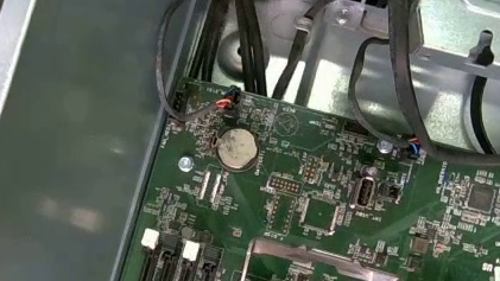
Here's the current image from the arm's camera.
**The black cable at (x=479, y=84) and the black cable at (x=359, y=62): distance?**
8.8 cm

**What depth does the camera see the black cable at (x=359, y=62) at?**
19.0 cm

